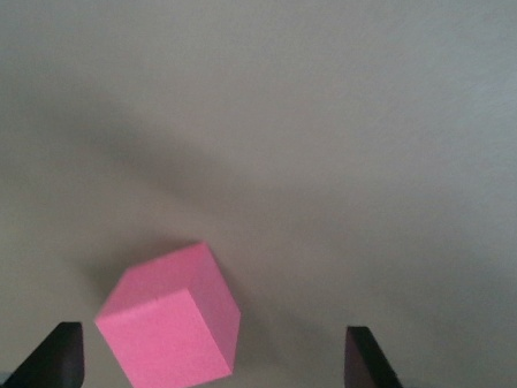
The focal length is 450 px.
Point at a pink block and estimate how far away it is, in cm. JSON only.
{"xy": [168, 319], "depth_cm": 24.0}
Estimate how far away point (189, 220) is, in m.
0.287
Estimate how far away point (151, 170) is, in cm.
27.9
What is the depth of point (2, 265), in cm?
31.1
